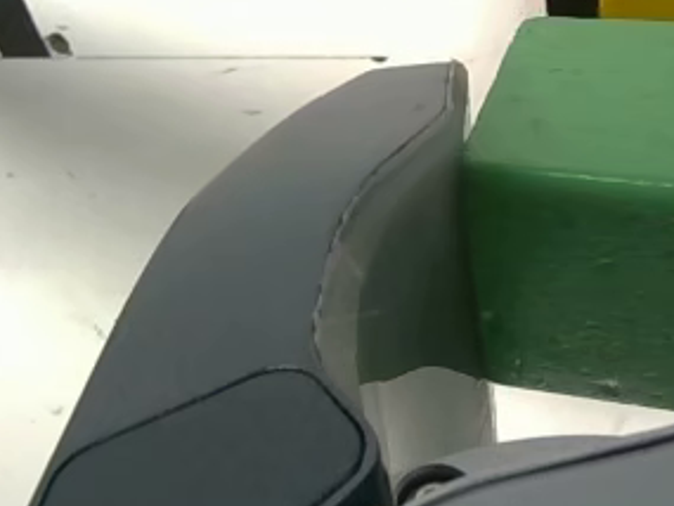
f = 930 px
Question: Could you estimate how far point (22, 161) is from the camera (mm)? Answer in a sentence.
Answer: The range from the camera to point (22, 161) is 362 mm.

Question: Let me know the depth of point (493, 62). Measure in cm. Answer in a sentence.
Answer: The z-distance from the camera to point (493, 62) is 26.5 cm.

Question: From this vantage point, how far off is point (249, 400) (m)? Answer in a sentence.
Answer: Relative to the camera, point (249, 400) sits at a depth of 0.077 m.

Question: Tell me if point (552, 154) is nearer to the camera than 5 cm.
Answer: no

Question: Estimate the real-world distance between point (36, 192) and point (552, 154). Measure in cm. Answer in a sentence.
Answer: From point (36, 192) to point (552, 154) it is 30.2 cm.

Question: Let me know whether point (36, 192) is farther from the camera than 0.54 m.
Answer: no

